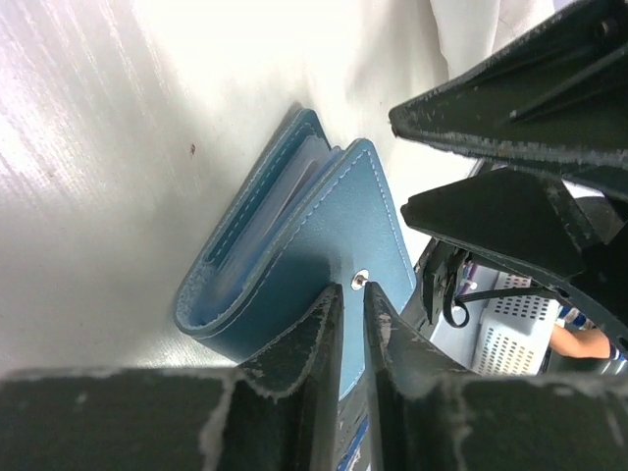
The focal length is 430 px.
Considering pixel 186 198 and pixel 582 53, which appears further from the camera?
pixel 582 53

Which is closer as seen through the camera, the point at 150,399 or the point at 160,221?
the point at 150,399

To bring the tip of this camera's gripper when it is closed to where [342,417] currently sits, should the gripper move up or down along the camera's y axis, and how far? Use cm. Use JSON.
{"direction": "down", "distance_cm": 8.9}

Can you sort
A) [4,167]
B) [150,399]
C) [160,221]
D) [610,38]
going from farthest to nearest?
[610,38] → [160,221] → [4,167] → [150,399]

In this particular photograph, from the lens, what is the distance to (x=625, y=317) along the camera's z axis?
0.157 m

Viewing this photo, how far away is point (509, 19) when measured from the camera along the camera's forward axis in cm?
20.2

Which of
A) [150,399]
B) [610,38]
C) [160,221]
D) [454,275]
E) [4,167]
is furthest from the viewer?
[454,275]

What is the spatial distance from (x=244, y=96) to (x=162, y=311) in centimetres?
6.1

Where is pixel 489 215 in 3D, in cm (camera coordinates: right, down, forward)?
(8.1, -0.9, 18.9)

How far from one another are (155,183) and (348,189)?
2.14 inches

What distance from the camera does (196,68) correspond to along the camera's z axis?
0.337 ft

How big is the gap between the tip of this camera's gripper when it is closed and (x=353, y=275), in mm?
5

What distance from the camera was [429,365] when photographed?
0.075 m

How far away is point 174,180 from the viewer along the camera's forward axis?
10.6cm

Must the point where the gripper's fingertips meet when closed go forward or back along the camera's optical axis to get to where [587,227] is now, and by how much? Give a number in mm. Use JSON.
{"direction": "forward", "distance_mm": 27}

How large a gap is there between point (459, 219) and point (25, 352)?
6.47 inches

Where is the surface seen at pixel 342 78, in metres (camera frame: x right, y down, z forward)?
(0.011, -0.058, 0.157)

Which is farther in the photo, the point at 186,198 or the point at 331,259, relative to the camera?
the point at 331,259

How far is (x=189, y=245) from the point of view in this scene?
0.379 ft

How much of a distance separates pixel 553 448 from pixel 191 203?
0.327 ft

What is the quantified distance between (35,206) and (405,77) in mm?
168

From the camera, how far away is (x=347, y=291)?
5.83 inches

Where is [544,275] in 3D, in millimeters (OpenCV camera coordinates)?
(100, 17, 174)

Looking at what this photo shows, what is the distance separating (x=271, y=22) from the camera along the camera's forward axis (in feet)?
0.389

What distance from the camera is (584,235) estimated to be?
0.571 feet

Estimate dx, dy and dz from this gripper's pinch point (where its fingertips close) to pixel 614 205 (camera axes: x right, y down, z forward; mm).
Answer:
(115, -32, 19)
